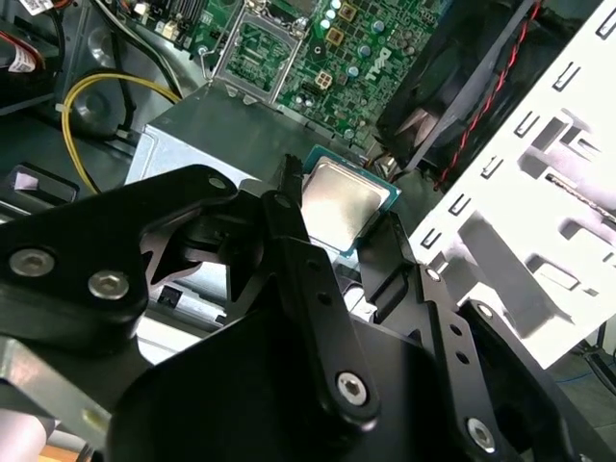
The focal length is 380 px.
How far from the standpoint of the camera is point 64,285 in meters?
0.062

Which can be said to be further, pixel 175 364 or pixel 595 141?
pixel 595 141

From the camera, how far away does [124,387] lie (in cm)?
6.2

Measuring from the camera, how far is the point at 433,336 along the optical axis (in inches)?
3.61

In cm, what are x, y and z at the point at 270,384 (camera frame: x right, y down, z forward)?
(-0.6, 2.8, 6.7)

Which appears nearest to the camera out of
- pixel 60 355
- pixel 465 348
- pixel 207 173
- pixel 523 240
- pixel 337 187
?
pixel 60 355

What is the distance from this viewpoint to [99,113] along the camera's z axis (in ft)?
1.063

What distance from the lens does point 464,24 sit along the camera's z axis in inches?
8.45

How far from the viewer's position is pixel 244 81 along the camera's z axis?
0.295 metres

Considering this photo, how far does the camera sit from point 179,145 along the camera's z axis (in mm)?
183

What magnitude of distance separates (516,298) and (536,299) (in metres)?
0.018

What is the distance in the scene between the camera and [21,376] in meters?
0.064

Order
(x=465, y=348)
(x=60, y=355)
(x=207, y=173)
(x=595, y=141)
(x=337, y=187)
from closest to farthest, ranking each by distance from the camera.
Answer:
1. (x=60, y=355)
2. (x=465, y=348)
3. (x=207, y=173)
4. (x=337, y=187)
5. (x=595, y=141)

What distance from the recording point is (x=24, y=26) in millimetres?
287

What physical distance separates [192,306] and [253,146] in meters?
0.099

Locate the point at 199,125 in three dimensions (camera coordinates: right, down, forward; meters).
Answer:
(-0.059, -0.056, 0.209)

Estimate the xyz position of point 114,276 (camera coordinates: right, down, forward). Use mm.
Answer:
(-34, 9, 68)

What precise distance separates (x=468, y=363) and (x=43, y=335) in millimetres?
85

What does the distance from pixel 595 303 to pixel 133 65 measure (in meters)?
0.537

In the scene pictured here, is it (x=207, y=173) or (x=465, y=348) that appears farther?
(x=207, y=173)

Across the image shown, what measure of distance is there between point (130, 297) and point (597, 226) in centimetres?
44.5

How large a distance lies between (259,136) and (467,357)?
195 mm

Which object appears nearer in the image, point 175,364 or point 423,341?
point 175,364
